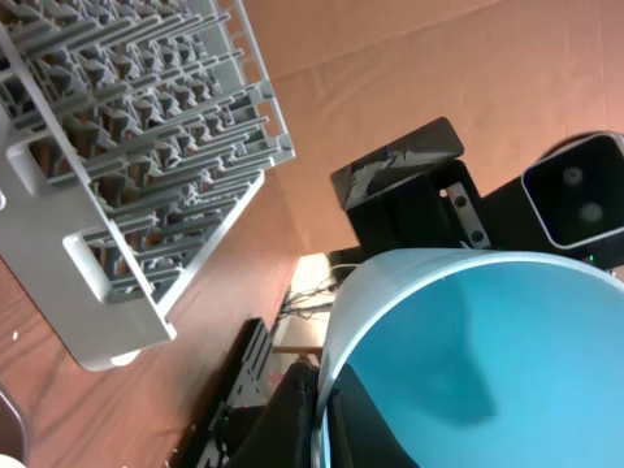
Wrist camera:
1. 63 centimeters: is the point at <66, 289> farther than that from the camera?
No.
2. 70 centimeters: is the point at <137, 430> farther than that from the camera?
No.
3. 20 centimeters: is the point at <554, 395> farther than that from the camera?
No.
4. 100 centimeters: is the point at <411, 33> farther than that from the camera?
No.
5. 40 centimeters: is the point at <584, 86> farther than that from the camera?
Yes.
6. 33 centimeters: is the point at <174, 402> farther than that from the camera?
Yes.
